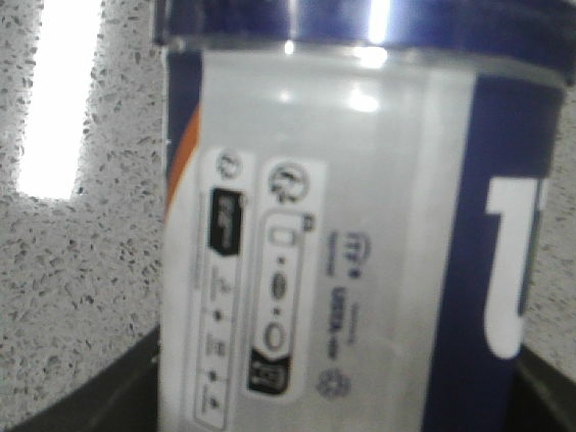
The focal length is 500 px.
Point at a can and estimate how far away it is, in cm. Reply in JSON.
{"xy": [337, 219], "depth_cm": 7.1}
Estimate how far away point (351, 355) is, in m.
0.07
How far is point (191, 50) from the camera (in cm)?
7.4
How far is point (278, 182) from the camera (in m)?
0.07
